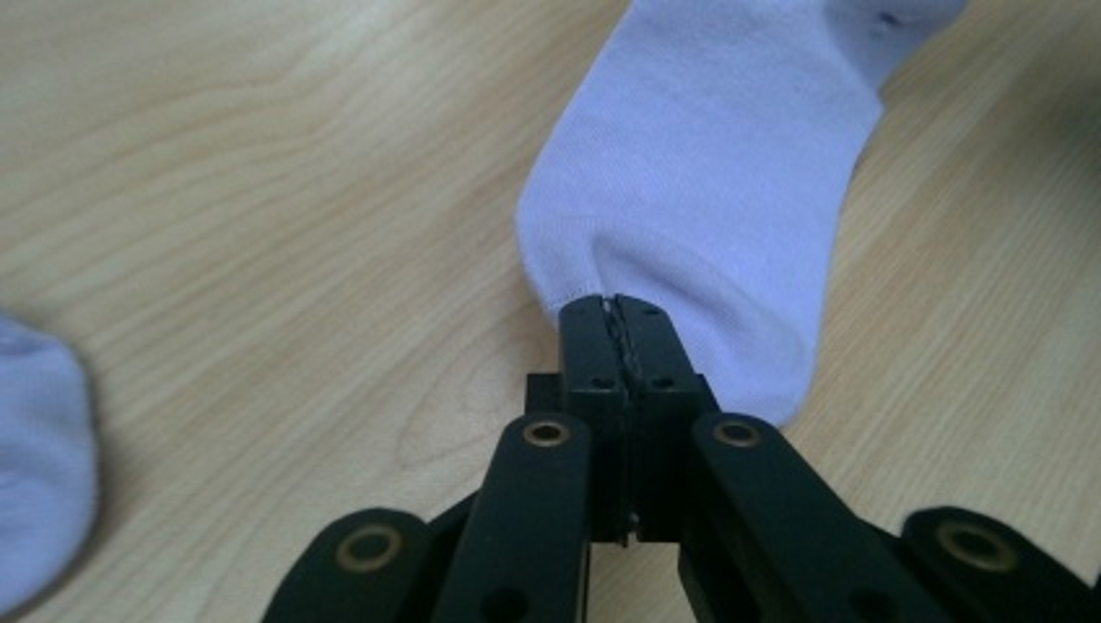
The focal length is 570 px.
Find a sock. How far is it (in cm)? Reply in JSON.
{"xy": [48, 447], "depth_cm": 11.1}
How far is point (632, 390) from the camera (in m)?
0.079
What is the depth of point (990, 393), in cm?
15.0
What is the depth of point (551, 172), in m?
0.139
